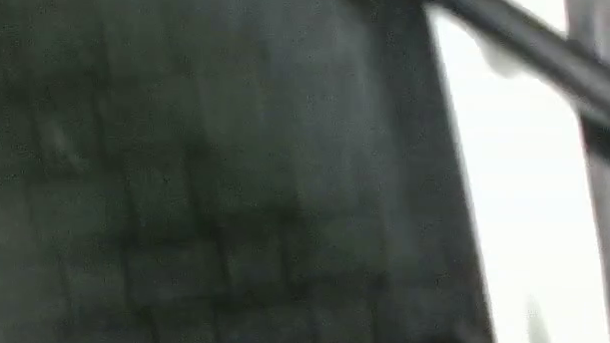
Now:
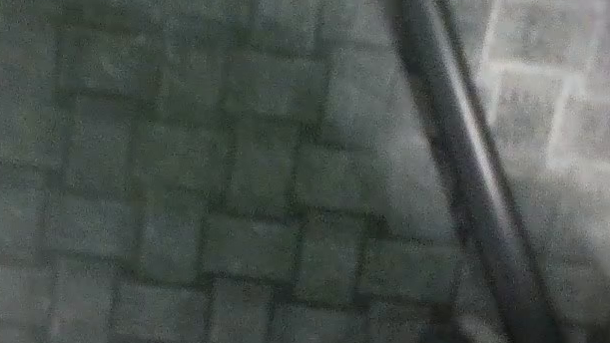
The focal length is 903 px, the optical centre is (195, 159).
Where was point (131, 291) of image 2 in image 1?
out of view
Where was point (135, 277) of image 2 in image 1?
out of view
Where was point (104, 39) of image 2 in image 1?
out of view
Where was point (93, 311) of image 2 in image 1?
out of view
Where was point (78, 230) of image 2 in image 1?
out of view
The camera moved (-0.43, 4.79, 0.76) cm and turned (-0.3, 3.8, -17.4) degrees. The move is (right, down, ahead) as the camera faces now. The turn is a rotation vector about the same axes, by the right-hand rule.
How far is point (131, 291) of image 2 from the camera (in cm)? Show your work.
Same point in image 1: out of view, so can't triangulate
Estimated depth ≈ 12.7 cm
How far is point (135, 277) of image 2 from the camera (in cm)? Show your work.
Same point in image 1: out of view, so can't triangulate
Estimated depth ≈ 12.7 cm
